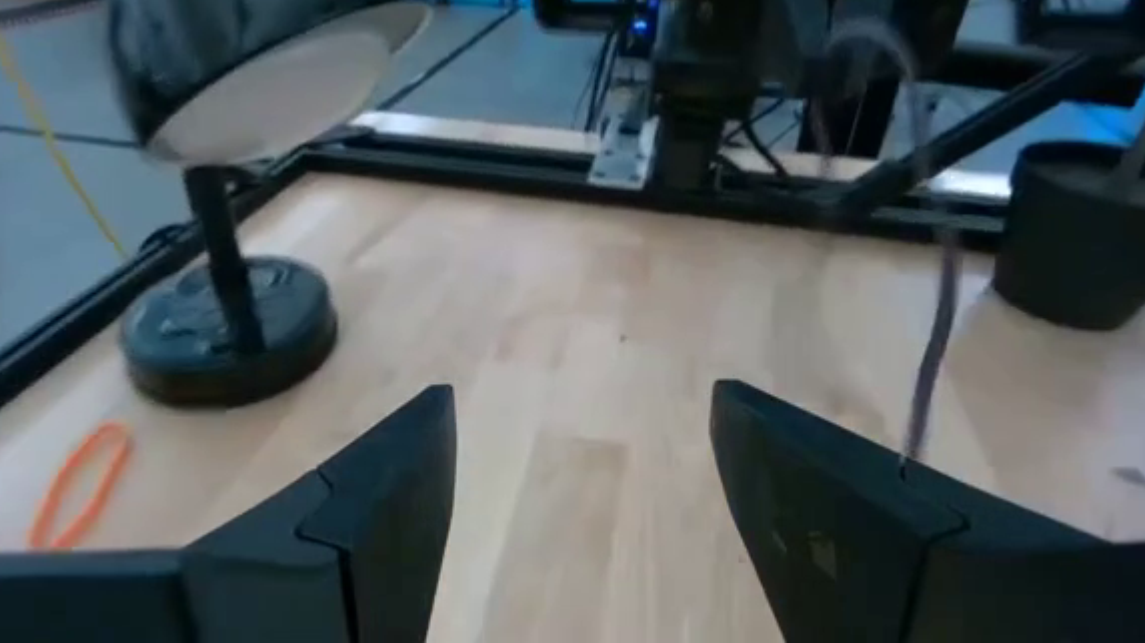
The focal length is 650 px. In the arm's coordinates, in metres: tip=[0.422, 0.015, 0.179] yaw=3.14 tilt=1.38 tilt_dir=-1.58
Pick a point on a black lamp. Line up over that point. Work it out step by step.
Black lamp: pixel (267, 13)
Spot straight below the gripper: below the image
Error right in the image ≈ -0.101 m
Error up in the image ≈ 0.164 m
Image right, in the arm's axes = (cos(yaw), sin(yaw)) = (cos(3.14), sin(3.14)) = (-1.000, 0.002)
Image up, in the arm's axes = (-sin(yaw), cos(yaw)) = (-0.002, -1.000)
Move = error right × image right + error up × image up = -0.101 × (-1.000, 0.002) + 0.164 × (-0.002, -1.000) = (0.101, -0.164) m
Target = tip + move = (0.422, 0.015) + (0.101, -0.164) = (0.523, -0.149) m
Length of the move = √(0.101² + (-0.164)²) = 0.193 m
Lined up to begin with (within 0.02 m)? 0.193 ≥ 0.02, so no
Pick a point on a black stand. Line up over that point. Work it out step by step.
Black stand: pixel (231, 329)
Spot straight below the gripper: below the image
Error right in the image ≈ -0.177 m
Error up in the image ≈ 0.233 m
Image right, in the arm's axes = (cos(yaw), sin(yaw)) = (cos(3.14), sin(3.14)) = (-1.000, 0.002)
Image up, in the arm's axes = (-sin(yaw), cos(yaw)) = (-0.002, -1.000)
Move = error right × image right + error up × image up = -0.177 × (-1.000, 0.002) + 0.233 × (-0.002, -1.000) = (0.177, -0.233) m
Target = tip + move = (0.422, 0.015) + (0.177, -0.233) = (0.599, -0.218) m
Length of the move = √(0.177² + (-0.233)²) = 0.293 m
Lined up to begin with (within 0.02 m)? 0.293 ≥ 0.02, so no
